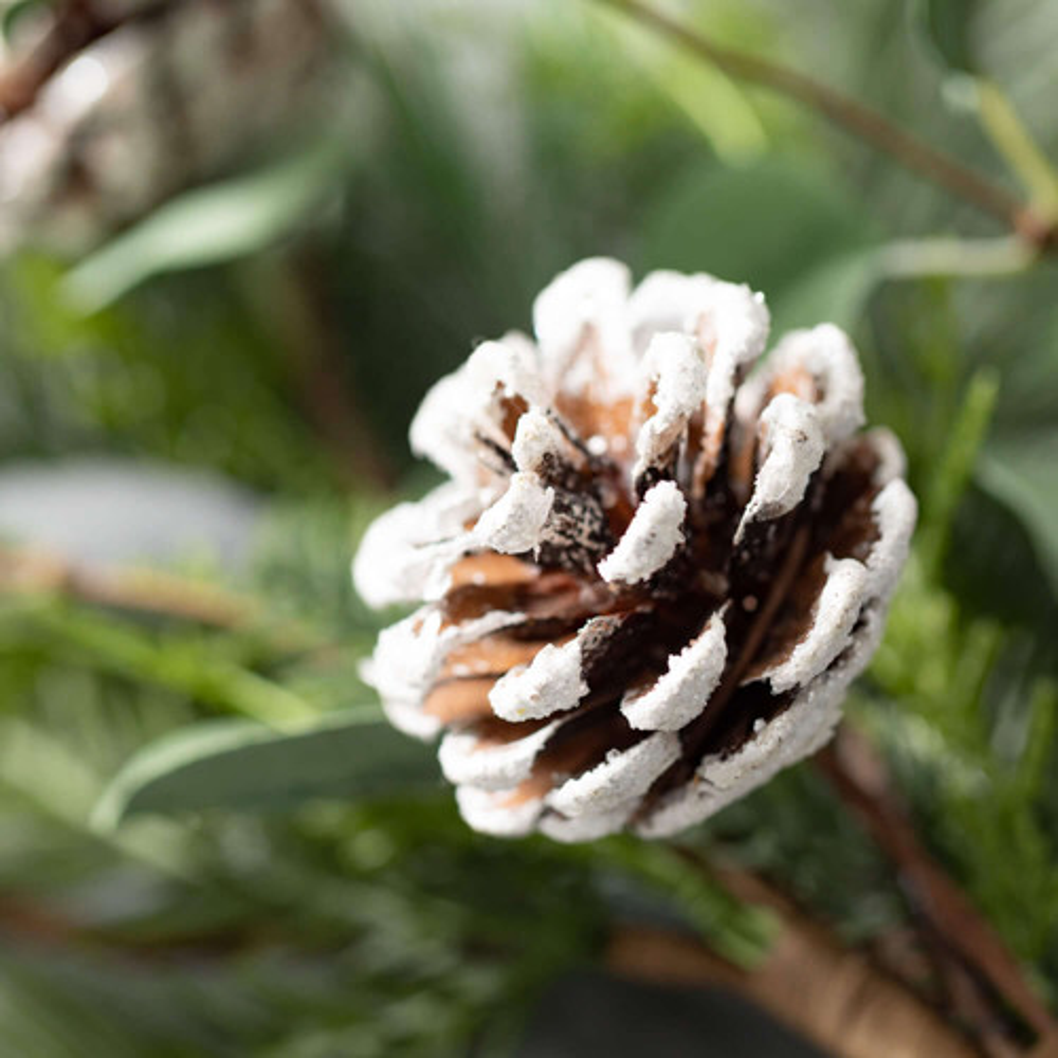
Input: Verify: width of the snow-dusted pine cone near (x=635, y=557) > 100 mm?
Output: No
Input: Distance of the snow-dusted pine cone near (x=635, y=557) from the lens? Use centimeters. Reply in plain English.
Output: The snow-dusted pine cone near (x=635, y=557) lies at roughly 15.2 cm from the camera.
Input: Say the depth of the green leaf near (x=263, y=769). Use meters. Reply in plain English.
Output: The camera is separated from the green leaf near (x=263, y=769) by 0.177 m.
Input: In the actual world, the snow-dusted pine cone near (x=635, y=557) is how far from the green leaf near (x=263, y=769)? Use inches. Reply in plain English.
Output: The actual distance between the snow-dusted pine cone near (x=635, y=557) and the green leaf near (x=263, y=769) is close to 1.7 in.
